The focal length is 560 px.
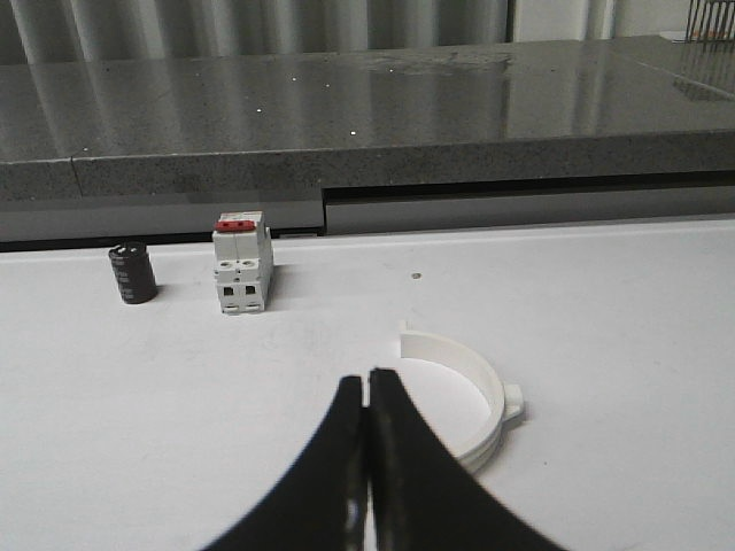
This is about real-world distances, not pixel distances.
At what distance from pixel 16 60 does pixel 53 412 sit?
37.41 inches

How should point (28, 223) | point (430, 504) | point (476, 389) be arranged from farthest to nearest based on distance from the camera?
1. point (28, 223)
2. point (476, 389)
3. point (430, 504)

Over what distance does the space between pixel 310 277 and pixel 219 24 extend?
70.6cm

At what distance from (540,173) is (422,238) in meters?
0.129

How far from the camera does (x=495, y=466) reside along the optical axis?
31.9cm

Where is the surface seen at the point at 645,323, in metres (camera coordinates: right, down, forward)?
(0.214, 0.046, 0.432)

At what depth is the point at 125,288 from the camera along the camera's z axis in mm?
478

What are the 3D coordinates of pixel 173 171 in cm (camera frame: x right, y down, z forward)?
(-17.9, -8.5, 53.4)

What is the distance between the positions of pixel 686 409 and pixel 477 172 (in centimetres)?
27.5

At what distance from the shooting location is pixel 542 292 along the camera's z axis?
0.477 meters

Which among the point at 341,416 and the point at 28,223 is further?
the point at 28,223

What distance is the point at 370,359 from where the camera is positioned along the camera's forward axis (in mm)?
407

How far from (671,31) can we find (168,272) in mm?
1072

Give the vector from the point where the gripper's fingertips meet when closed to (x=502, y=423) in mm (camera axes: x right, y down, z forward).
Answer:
(81, 65, 227)

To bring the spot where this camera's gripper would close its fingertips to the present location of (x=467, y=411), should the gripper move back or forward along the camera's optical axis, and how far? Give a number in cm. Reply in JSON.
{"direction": "forward", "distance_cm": 24.1}

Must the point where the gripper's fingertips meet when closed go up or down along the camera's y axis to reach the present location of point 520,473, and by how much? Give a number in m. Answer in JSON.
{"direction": "down", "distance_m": 0.084}

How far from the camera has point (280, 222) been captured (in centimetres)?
58.5

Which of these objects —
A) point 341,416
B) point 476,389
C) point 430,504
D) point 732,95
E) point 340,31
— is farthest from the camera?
point 340,31

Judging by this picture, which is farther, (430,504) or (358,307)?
(358,307)

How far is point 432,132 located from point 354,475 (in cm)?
51.5

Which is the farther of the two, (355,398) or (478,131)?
(478,131)

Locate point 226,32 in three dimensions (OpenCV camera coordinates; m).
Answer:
(-0.248, -0.416, 1.033)

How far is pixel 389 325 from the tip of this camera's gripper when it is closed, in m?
0.328

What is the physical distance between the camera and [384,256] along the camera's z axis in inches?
21.41

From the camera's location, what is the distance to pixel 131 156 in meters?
0.527

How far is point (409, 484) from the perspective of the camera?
7.4 cm

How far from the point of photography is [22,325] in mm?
467
